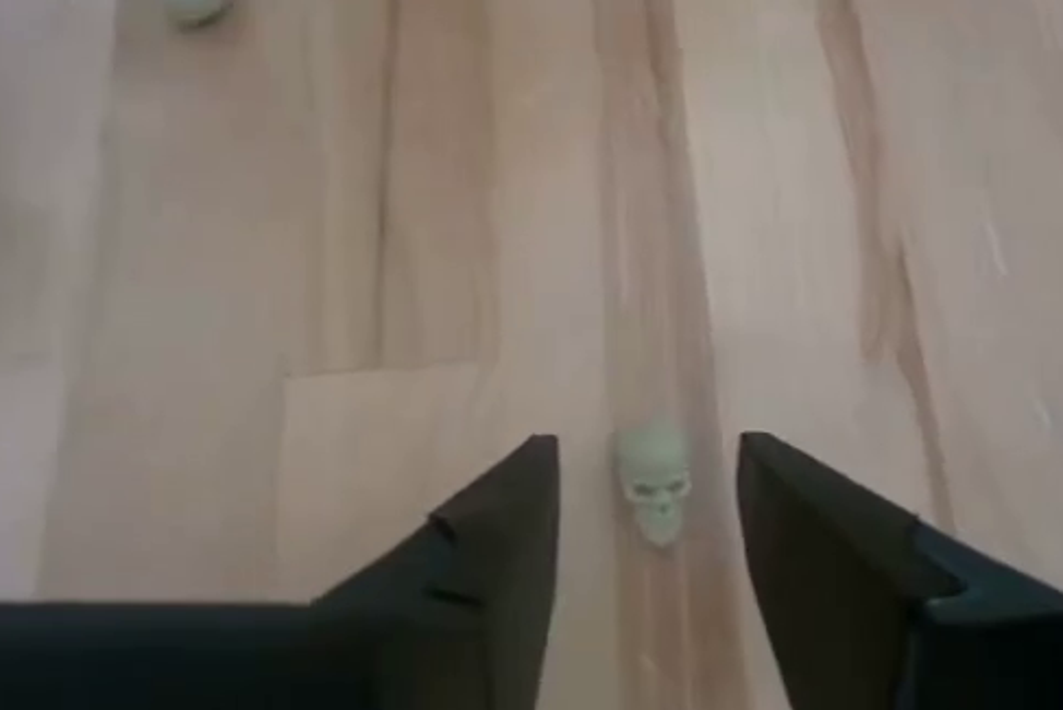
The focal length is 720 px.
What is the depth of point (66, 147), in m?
0.167
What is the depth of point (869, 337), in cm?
15.9
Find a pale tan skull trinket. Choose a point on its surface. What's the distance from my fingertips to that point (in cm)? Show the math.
Where the fingertips would meet: pixel (647, 459), depth ≈ 10.9 cm
Pale tan skull trinket: pixel (651, 481), depth ≈ 15.0 cm
Forward = object depth − fingertip depth = 15.0 − 10.9 = 4.1 cm
Right of the fingertips ≈ 0.5 cm
Down from the fingertips ≈ 1.2 cm
Straight-line distance = √(forward² + right² + down²) = √(4.1² + 0.5² + 1.2²) = 4.3 cm
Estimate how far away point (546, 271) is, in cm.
16.1
